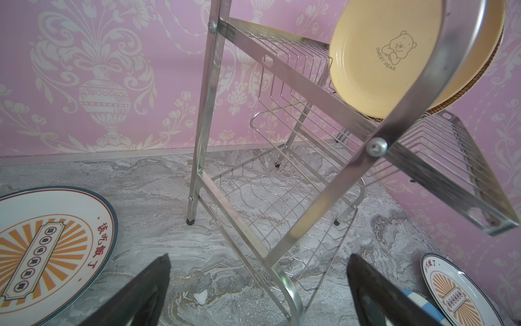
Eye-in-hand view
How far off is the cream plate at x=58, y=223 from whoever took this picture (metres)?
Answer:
0.293 m
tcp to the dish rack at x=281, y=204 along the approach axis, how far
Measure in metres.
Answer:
0.324 m
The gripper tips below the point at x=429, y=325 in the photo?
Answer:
no
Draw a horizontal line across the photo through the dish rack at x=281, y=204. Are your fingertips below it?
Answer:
yes
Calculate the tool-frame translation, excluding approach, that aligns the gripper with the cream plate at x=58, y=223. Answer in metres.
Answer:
left by 0.322 m and down by 0.129 m
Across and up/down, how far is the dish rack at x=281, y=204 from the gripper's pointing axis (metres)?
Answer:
right by 0.061 m and down by 0.231 m
